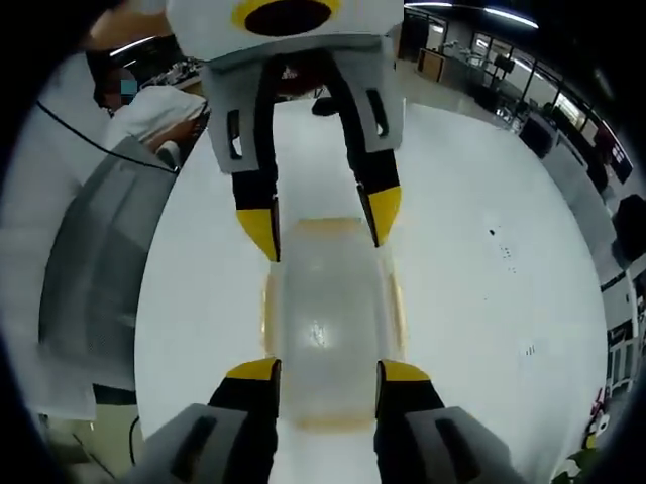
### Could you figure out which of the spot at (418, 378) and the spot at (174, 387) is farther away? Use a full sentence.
Of the two, the spot at (418, 378) and the spot at (174, 387), the farther is the spot at (174, 387).

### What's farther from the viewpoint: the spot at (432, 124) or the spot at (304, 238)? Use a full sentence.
Comparing the spot at (304, 238) and the spot at (432, 124), the more distant object is the spot at (432, 124).

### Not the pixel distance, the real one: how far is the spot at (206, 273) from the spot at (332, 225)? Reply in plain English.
Straight-line distance, the spot at (206, 273) to the spot at (332, 225): 18.7 centimetres.

